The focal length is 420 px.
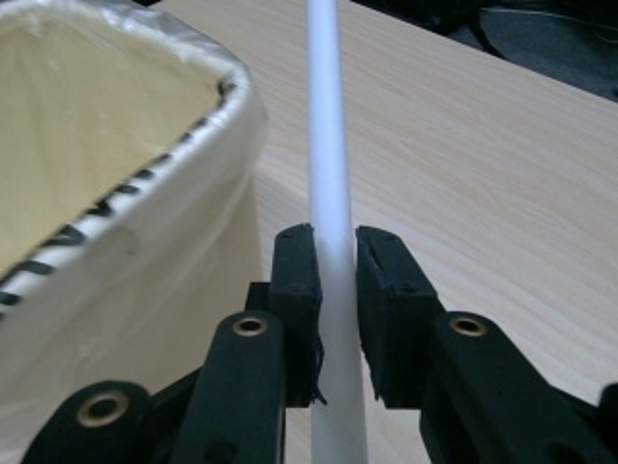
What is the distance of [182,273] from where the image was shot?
15.9 cm

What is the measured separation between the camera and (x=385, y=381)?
8.0cm

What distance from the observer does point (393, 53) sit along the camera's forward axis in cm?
43.5

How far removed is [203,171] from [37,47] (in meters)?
0.14

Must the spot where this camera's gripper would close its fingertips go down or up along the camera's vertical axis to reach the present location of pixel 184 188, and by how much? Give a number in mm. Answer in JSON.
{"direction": "up", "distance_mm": 21}

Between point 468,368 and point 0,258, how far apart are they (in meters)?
0.28

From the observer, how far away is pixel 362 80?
0.41 metres

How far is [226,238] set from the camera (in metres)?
0.19

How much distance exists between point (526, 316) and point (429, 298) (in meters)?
0.22

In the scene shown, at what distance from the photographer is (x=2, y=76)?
0.21m

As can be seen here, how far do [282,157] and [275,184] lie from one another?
3.1 cm

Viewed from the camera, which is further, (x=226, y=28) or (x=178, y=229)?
(x=226, y=28)

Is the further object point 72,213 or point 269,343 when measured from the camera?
point 72,213

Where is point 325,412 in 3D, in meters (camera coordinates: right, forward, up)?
(0.003, 0.090, -0.039)

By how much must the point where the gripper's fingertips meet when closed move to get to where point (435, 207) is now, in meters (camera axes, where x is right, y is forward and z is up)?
(0.087, 0.198, 0.024)

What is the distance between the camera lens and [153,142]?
0.771 ft

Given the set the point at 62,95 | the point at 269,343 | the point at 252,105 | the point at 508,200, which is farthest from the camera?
the point at 508,200

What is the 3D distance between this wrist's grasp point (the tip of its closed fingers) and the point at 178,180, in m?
0.06

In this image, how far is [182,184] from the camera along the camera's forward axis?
0.441 ft

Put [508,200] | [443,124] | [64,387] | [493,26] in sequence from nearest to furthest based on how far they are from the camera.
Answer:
[64,387] < [508,200] < [443,124] < [493,26]

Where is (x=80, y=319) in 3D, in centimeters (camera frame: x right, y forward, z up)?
(-6.8, 12.3, -2.6)

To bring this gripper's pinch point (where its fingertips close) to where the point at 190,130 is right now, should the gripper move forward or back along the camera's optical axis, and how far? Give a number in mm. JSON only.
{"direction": "forward", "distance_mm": 25}

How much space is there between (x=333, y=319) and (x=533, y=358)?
19.7 centimetres

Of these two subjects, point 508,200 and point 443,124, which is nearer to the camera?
point 508,200

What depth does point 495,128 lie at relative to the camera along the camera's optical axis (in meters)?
0.36

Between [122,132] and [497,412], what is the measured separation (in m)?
0.25

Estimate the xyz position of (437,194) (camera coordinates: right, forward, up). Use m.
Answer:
(0.096, 0.318, 0.028)
